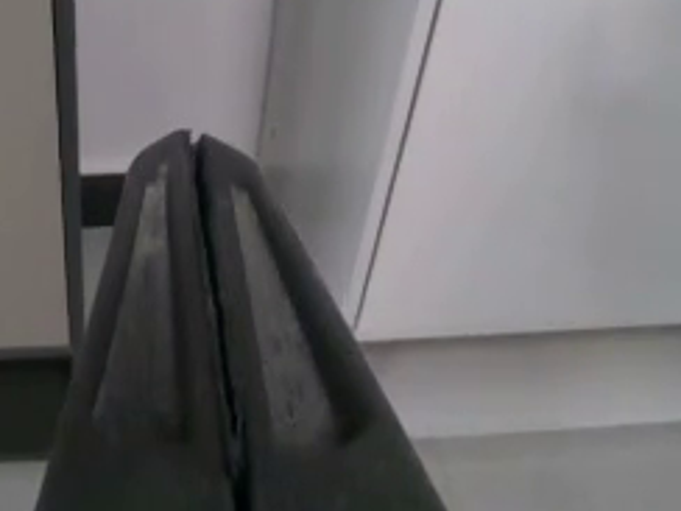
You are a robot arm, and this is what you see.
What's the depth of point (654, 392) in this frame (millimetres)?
Depth: 773 millimetres.
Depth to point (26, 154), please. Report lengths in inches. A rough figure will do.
Looks like 18 inches.
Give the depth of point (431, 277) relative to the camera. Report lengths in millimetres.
Around 606 millimetres.
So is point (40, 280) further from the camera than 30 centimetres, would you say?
yes
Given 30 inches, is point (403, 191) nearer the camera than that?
yes
